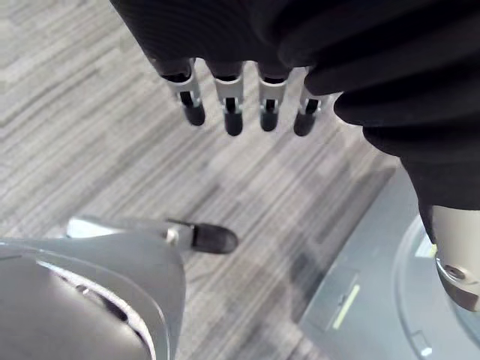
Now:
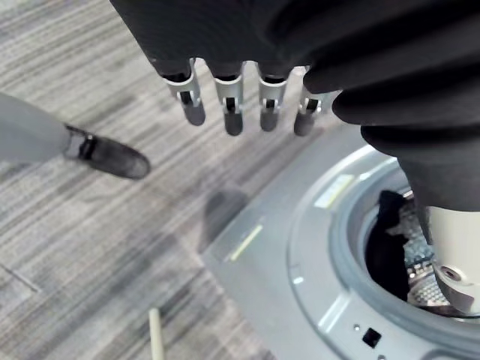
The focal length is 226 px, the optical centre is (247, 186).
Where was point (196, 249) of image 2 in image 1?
[291, 317]
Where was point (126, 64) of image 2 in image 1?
[210, 163]
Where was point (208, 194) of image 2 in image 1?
[290, 257]
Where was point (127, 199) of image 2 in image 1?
[222, 274]
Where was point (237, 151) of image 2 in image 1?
[310, 209]
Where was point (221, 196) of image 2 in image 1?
[303, 257]
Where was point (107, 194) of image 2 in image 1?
[207, 272]
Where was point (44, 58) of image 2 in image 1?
[155, 174]
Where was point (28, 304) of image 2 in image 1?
out of view
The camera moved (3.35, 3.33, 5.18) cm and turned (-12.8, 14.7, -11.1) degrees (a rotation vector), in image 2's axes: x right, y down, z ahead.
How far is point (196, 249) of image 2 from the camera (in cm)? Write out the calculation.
Same point in image 1: (291, 317)
Lens distortion: small
With the camera's turn undone = (291, 317) rotated by (12.8, -14.7, 11.1) degrees = (212, 256)
Parallax in x = 212 − 196 = 16 px
Pixels from centre = 212 − 247 = -35 px
Depth = (focal length × move right − pixels from centre × move ahead) ÷ parallax = (226 × 3.35 − (-35) × 5.18) ÷ 16 = (757.1 − (-181.3)) ÷ 16 = 938.4 ÷ 16 = 58.6 cm
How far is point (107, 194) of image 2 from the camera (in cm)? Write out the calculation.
Same point in image 1: (207, 272)
Lens distortion: small
With the camera's turn undone = (207, 272) rotated by (12.8, -14.7, 11.1) degrees = (135, 208)
Parallax in x = 135 − 107 = 28 px
Pixels from centre = 135 − 247 = -112 px
Depth = (focal length × move right − pixels from centre × move ahead) ÷ parallax = (226 × 3.35 − (-112) × 5.18) ÷ 28 = (757.1 − (-580.16)) ÷ 28 = 1337.26 ÷ 28 = 47.8 cm
